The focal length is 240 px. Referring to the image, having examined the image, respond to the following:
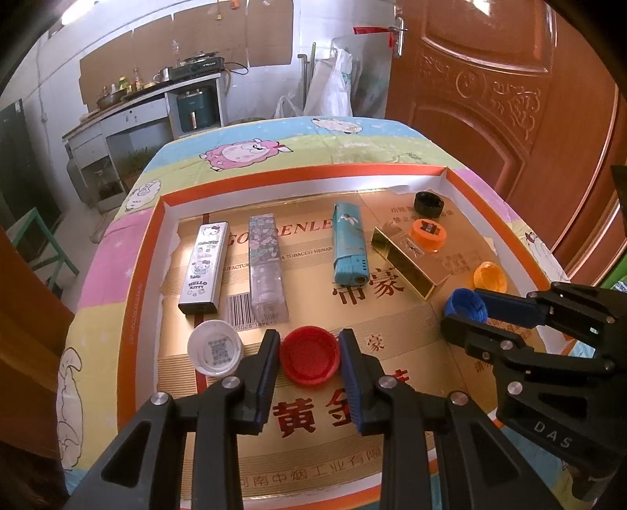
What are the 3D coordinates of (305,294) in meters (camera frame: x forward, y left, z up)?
(0.148, 0.004, -0.012)

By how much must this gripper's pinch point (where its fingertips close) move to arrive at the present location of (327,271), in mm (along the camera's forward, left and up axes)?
(29, -11, 36)

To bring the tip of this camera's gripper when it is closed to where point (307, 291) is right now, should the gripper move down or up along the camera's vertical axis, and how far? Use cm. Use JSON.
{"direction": "up", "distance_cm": 2.4}

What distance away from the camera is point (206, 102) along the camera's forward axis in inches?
43.85

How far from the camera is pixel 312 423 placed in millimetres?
104

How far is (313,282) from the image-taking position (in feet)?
0.506

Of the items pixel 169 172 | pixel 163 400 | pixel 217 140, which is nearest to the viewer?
pixel 163 400

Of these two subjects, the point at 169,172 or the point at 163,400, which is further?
the point at 169,172

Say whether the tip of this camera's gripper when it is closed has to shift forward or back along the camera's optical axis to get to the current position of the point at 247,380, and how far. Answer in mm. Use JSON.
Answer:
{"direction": "back", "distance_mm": 49}

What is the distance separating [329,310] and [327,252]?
1.89 inches

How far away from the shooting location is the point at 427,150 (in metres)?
0.345

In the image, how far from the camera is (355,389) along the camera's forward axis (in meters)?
0.078

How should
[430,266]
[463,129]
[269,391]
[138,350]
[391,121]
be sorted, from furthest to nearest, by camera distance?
[463,129], [391,121], [430,266], [138,350], [269,391]

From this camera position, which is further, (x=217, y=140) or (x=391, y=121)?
(x=391, y=121)

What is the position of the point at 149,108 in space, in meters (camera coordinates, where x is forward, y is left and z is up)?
(0.919, 0.952, 0.976)

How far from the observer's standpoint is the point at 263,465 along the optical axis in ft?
0.291

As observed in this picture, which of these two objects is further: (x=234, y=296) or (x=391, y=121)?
(x=391, y=121)

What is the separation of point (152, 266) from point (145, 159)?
1.806m

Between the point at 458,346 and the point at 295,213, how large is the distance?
0.534 feet

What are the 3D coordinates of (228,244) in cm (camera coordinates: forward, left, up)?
(17.6, 6.4, 2.3)

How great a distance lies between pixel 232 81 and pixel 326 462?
6.509ft

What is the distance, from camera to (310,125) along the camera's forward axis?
38.2cm

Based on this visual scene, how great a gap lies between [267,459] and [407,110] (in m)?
0.998

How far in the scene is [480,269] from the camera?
15.0cm

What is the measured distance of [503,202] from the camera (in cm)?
25.9

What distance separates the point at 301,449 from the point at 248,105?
1.976m

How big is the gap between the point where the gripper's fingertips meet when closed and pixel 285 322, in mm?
17
